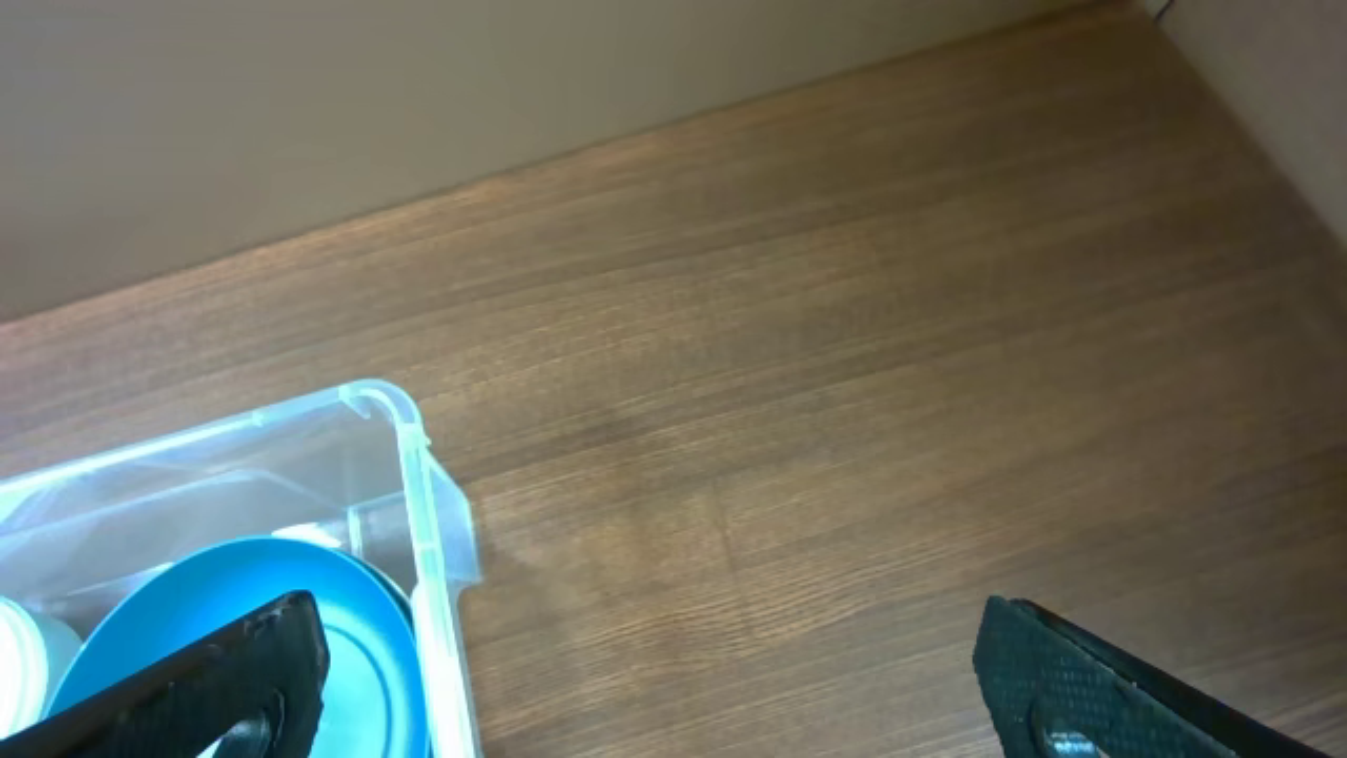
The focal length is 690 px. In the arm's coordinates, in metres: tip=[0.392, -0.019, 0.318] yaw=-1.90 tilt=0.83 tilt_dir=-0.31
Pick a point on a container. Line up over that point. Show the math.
Container: pixel (310, 470)
Going straight down, the gripper lands at: (678, 654)
Error right in the picture ~ -0.200 m
Error up in the picture ~ 0.089 m
Picture right, in the arm's axes = (cos(yaw), sin(yaw)) = (cos(-1.90), sin(-1.90)) = (-0.323, -0.946)
Picture up, in the arm's axes = (-sin(yaw), cos(yaw)) = (0.946, -0.323)
Move = error right * picture right + error up * picture up = -0.200 * (-0.323, -0.946) + 0.089 * (0.946, -0.323) = (0.149, 0.160) m
Goal = tip + move = (0.392, -0.019) + (0.149, 0.160) = (0.541, 0.141) m
Distance to move = sqrt(0.149**2 + 0.160**2) = 0.219 m
Lined up to begin with (within 0.02 m)? 0.219 >= 0.02, so no
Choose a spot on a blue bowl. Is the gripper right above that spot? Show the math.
Blue bowl: pixel (240, 571)
Going straight down, the gripper lands at: (678, 654)
Error right in the picture ~ -0.239 m
Error up in the picture ~ 0.038 m
Picture right, in the arm's axes = (cos(yaw), sin(yaw)) = (cos(-1.90), sin(-1.90)) = (-0.323, -0.946)
Picture up, in the arm's axes = (-sin(yaw), cos(yaw)) = (0.946, -0.323)
Move = error right * picture right + error up * picture up = -0.239 * (-0.323, -0.946) + 0.038 * (0.946, -0.323) = (0.113, 0.214) m
Goal = tip + move = (0.392, -0.019) + (0.113, 0.214) = (0.505, 0.195) m
Distance to move = sqrt(0.113**2 + 0.214**2) = 0.242 m
Lined up (within 0.02 m)? 0.242 >= 0.02, so no
